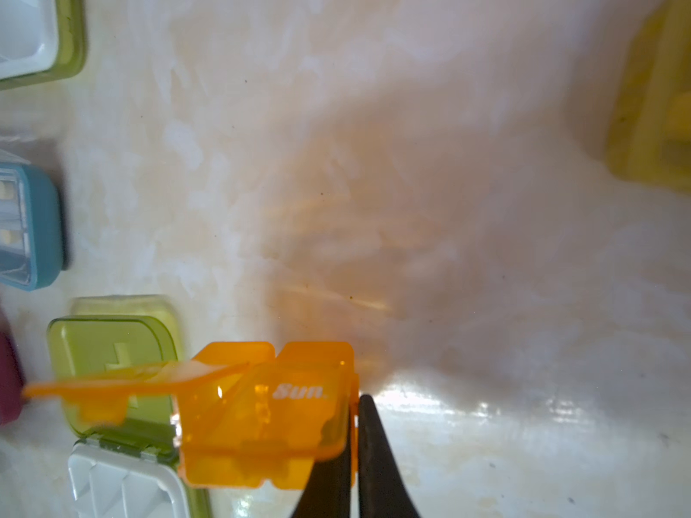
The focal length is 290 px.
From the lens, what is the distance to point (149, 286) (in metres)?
0.163

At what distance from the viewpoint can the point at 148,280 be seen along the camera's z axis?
6.39 inches

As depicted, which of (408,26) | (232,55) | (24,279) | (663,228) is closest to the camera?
(663,228)

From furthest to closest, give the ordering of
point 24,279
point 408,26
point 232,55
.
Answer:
point 24,279
point 232,55
point 408,26

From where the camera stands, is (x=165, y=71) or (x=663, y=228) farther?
(x=165, y=71)

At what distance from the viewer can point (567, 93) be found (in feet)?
0.273

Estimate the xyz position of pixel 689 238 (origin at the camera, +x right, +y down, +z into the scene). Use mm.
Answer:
(96, -5, 77)

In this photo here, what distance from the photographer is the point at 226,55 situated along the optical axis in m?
0.127

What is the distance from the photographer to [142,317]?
16.4 cm

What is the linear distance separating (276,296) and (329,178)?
2.13 inches

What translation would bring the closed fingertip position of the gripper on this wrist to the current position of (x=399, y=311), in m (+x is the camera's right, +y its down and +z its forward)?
(0.016, -0.030, 0.016)

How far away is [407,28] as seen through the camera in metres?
0.098

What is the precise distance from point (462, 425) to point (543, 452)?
26 millimetres

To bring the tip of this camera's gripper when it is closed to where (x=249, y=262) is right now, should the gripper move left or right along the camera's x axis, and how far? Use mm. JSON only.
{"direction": "left", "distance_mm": 48}

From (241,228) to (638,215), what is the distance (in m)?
0.143

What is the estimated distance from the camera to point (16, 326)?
221 mm

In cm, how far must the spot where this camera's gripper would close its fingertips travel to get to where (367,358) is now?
2.6

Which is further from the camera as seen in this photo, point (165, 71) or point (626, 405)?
point (165, 71)

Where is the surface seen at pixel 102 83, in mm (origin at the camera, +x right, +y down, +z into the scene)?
(-128, -87, 157)

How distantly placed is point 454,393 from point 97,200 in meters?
0.206

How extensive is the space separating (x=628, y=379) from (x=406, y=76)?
0.116m

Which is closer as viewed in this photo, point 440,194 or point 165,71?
point 440,194

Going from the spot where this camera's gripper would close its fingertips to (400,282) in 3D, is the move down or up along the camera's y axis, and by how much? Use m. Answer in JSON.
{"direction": "up", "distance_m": 0.041}

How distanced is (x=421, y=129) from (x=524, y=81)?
0.109 feet

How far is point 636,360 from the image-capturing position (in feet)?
0.279

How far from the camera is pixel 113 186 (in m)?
0.163

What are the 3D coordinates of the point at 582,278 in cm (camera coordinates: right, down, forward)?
(7.4, 0.6, 8.8)
